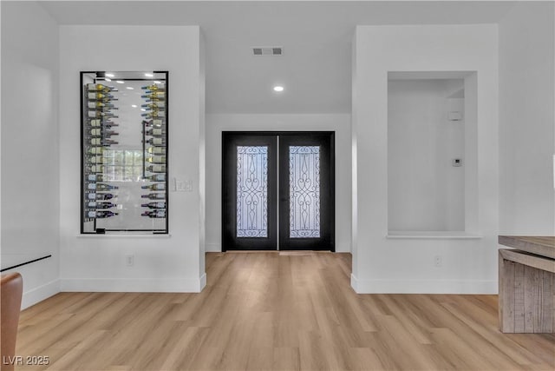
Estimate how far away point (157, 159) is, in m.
3.518
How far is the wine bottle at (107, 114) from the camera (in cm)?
353.5
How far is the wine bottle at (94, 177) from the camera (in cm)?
352.1
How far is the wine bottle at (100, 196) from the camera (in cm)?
352.7
